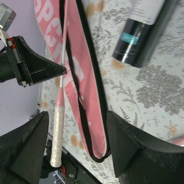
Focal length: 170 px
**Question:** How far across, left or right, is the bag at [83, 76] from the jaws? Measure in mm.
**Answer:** Approximately 15 millimeters to the right.

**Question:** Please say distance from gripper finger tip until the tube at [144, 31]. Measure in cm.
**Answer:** It measures 21.5 centimeters.

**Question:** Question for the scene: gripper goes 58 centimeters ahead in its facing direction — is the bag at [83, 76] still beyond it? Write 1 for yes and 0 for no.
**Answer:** 0

